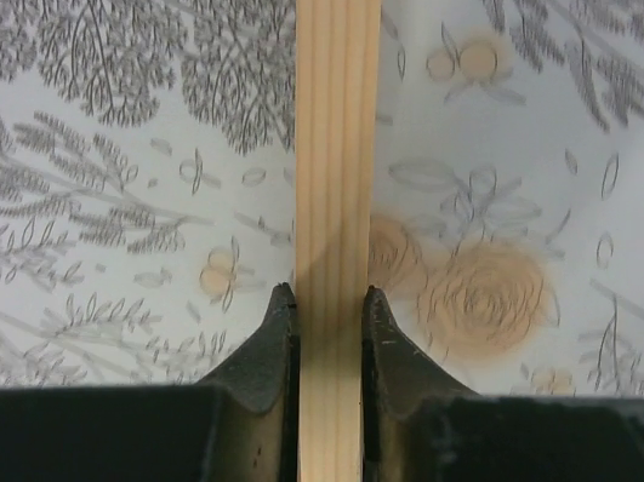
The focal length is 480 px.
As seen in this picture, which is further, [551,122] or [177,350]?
[177,350]

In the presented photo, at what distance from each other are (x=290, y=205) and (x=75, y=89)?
7.2 centimetres

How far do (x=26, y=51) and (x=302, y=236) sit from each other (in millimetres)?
98

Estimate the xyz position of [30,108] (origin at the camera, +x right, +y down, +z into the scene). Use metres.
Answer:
(-0.087, -0.040, 0.145)

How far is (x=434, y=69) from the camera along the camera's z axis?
137 mm

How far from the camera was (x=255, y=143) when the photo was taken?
0.145 meters

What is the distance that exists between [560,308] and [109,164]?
15.4 cm

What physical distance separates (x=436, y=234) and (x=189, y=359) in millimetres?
95

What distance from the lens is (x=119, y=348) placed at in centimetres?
16.8

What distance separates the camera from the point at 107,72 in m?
0.141

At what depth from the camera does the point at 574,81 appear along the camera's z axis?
13.6cm

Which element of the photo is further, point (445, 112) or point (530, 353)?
point (530, 353)

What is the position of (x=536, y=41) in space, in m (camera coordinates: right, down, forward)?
(0.062, -0.057, 0.133)

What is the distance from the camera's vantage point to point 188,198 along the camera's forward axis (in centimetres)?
15.1

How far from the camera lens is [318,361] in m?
0.141

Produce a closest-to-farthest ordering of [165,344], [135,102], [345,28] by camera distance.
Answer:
[345,28]
[135,102]
[165,344]

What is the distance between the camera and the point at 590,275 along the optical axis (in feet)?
0.501

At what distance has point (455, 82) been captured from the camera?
0.138 meters

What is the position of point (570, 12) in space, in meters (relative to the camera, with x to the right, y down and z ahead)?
(0.070, -0.065, 0.131)

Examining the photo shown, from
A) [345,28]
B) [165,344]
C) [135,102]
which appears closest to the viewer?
[345,28]
